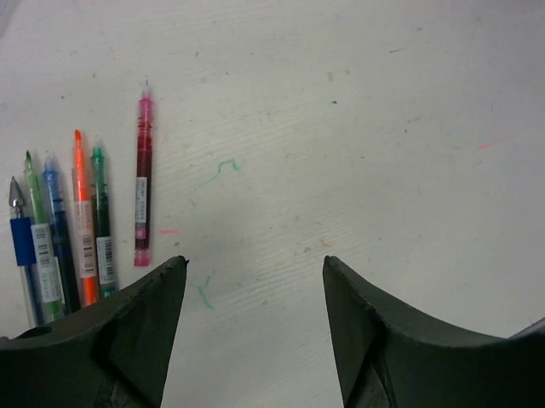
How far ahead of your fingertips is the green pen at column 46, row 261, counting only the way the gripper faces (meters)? The green pen at column 46, row 261: 0.029 m.
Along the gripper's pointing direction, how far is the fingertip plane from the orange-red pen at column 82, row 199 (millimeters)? 62 mm more.
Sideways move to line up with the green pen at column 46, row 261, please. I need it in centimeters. 13.3 cm left or so.
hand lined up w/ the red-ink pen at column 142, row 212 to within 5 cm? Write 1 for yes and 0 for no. 0
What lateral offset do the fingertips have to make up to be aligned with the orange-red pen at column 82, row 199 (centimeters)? Roughly 11.5 cm left for the orange-red pen at column 82, row 199.
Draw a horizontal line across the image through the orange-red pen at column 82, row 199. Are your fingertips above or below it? The fingertips appear below the orange-red pen at column 82, row 199 in the image.
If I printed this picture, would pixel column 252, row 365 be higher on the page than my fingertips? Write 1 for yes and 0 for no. 0.
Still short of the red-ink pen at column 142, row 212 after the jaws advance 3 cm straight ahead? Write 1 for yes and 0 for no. 1
